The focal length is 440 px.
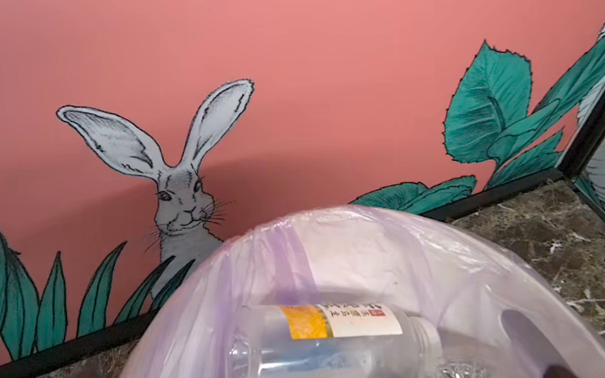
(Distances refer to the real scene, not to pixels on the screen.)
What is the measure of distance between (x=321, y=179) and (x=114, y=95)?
264mm

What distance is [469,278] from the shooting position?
28.5cm

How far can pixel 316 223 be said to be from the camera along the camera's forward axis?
29.1cm

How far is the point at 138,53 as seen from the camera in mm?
356

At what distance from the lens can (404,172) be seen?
2.027 ft

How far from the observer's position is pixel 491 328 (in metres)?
0.30

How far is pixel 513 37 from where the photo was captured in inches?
20.40

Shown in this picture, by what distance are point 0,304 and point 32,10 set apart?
1.007 feet

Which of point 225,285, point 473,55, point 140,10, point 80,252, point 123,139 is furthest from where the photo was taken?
point 473,55

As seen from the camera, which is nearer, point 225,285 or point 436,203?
point 225,285

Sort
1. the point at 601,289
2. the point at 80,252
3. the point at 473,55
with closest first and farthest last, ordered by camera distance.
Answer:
the point at 80,252 → the point at 473,55 → the point at 601,289

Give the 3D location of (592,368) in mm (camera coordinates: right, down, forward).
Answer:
(156, 88, 240)

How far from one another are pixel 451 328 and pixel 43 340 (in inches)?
18.28

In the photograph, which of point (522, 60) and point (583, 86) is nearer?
point (522, 60)

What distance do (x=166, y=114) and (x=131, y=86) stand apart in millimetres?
42

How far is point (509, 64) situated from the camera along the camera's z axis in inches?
21.69

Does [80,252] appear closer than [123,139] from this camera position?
No

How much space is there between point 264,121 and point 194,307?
238 millimetres

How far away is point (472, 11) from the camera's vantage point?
0.47m

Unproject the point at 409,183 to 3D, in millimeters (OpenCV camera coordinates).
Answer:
(156, -10, 638)

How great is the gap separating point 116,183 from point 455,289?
321mm

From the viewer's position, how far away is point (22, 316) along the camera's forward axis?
19.62 inches

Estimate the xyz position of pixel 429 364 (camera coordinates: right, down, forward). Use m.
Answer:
(0.088, 0.112, 0.314)
